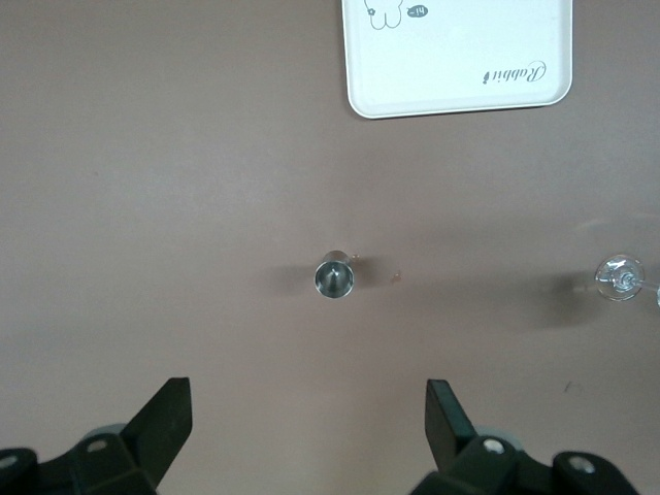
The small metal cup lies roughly 32 cm from the fingertips.
